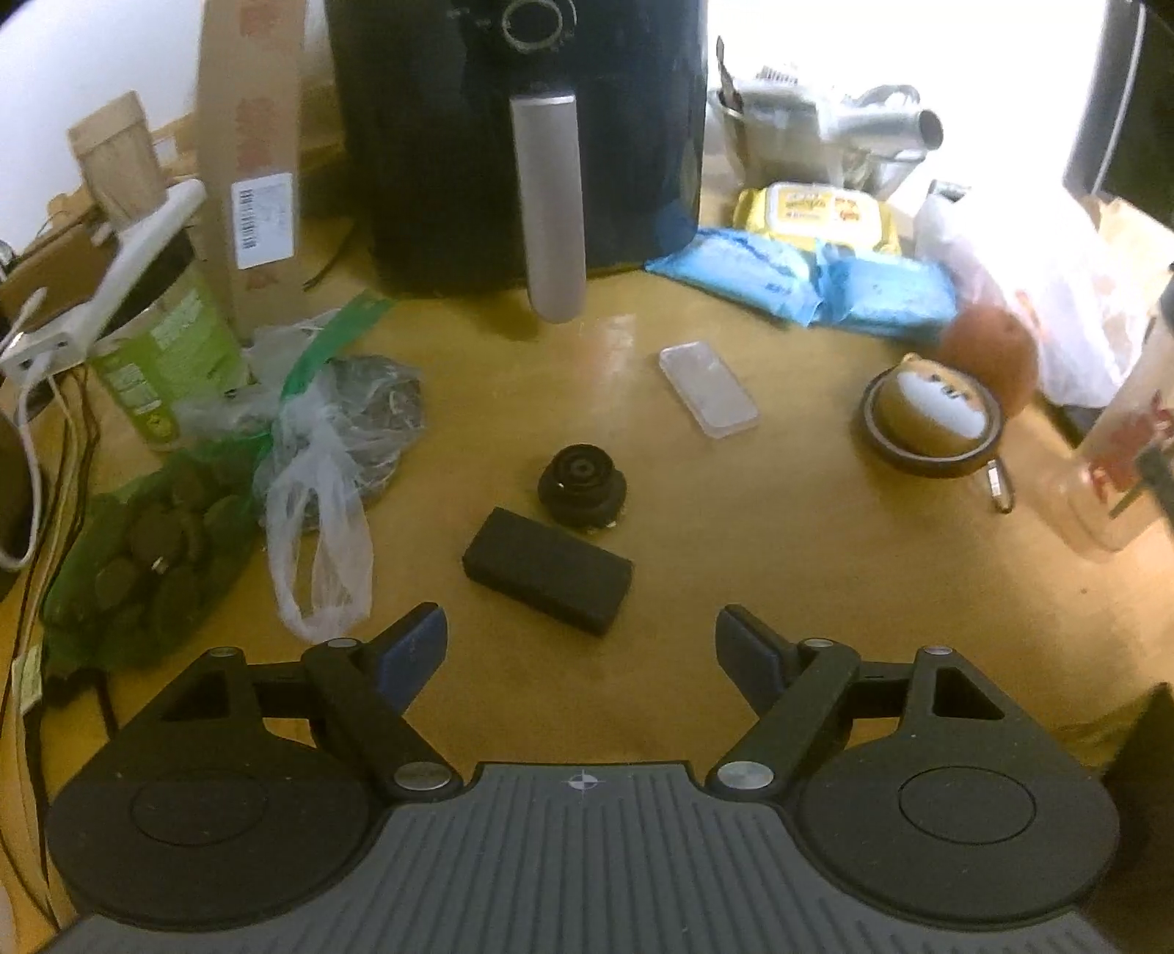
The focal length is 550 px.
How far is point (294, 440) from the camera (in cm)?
24.5
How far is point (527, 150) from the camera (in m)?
0.23
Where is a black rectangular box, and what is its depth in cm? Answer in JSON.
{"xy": [547, 569], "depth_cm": 22.2}
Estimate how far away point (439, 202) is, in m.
0.29
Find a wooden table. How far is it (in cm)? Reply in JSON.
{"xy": [733, 556], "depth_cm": 24.0}
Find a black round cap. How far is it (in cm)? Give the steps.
Position in the image: (583, 486)
Edges: (545, 468), (623, 507)
Apparent size = √((623 − 545)² + (507 − 468)²) = 87 px
Actual size ≈ 4.0 cm
Distance from the camera = focal length × actual size / apparent size = 550 × 4.0 / 87 = 25.3 cm
